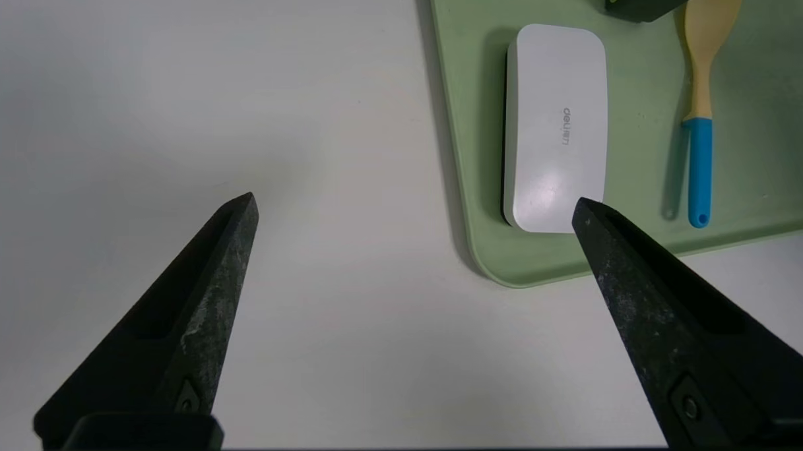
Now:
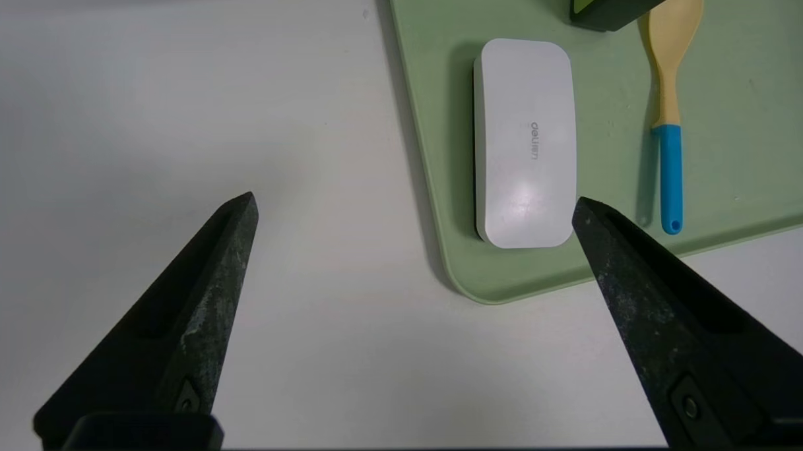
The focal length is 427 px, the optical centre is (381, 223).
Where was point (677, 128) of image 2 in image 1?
[709, 122]
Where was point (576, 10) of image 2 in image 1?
[612, 0]
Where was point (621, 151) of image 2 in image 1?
[651, 143]
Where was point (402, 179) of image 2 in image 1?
[431, 160]
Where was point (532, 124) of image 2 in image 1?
[565, 109]
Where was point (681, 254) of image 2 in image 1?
[705, 249]
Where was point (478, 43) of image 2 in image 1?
[513, 28]
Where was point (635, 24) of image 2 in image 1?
[671, 15]
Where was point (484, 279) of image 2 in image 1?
[508, 263]
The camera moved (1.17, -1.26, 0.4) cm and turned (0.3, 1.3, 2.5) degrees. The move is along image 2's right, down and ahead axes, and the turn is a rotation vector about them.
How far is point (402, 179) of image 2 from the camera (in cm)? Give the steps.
Same point in image 1: (431, 160)
Lens distortion: small
With the camera's turn undone = (431, 160) rotated by (-0.3, -1.3, -2.5) degrees = (418, 161)
Disparity in y = 161 - 179 = -18 px
Pixels from centre = 161 - 223 = -62 px
Depth = (focal length * move down - pixels from centre * move ahead) / disparity = (427 * (-1.26) - (-62) * 0.4) / (-18) = (-538.02 - (-24.8)) / (-18) = -513.22 / (-18) = 28.5 cm
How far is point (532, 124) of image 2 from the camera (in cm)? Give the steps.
Same point in image 1: (565, 109)
Lens distortion: small
With the camera's turn undone = (565, 109) rotated by (-0.3, -1.3, -2.5) degrees = (548, 105)
Disparity in y = 105 - 124 = -19 px
Pixels from centre = 105 - 223 = -118 px
Depth = (focal length * move down - pixels from centre * move ahead) / disparity = (427 * (-1.26) - (-118) * 0.4) / (-19) = (-538.02 - (-47.2)) / (-19) = -490.82 / (-19) = 25.8 cm
